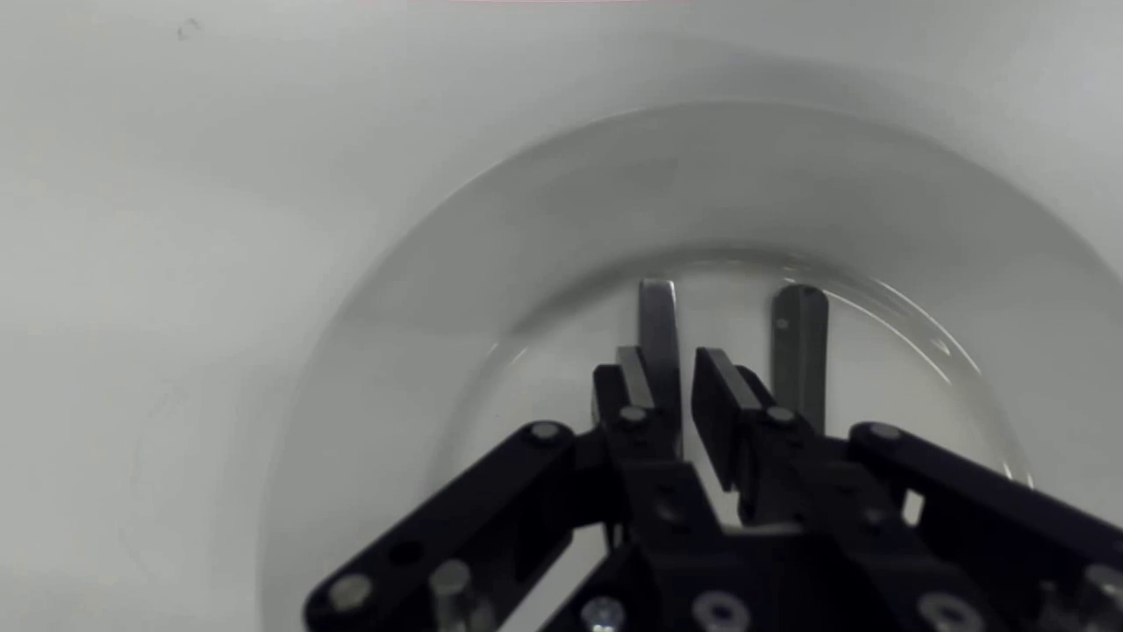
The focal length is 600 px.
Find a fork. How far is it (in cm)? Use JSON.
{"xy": [799, 350], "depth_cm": 17.7}
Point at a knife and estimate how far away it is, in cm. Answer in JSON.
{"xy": [664, 350], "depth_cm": 17.4}
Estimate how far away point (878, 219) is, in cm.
17.5
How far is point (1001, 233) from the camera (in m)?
0.169
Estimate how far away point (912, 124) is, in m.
0.196
